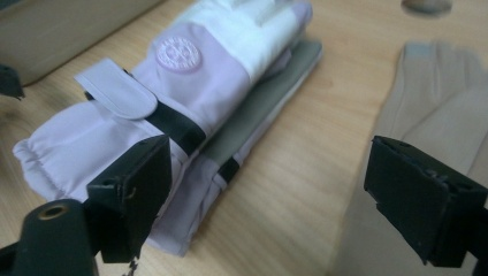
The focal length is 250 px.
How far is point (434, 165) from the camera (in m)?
0.070
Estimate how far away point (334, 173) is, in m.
0.181
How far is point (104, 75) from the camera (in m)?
0.159
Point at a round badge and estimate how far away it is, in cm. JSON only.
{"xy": [178, 54], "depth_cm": 16.5}
